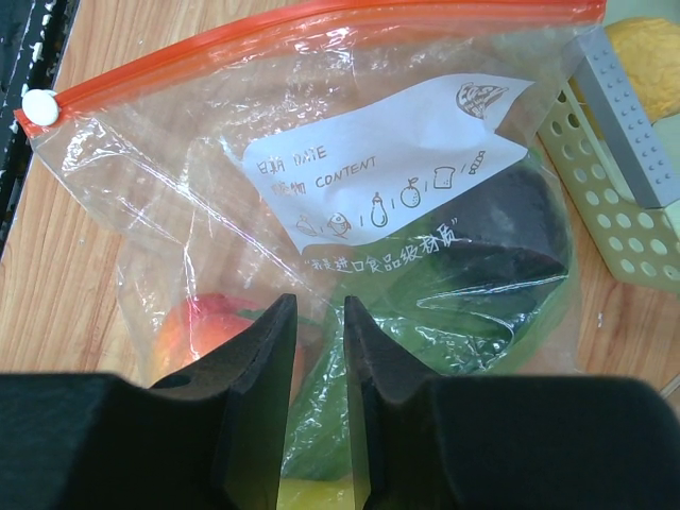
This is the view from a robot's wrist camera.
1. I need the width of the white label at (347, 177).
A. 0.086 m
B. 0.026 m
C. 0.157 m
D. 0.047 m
D. 0.047 m
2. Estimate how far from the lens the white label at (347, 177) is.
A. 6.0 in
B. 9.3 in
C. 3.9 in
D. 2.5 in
A. 6.0 in
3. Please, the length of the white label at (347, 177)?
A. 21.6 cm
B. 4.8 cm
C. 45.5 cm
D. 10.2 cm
D. 10.2 cm
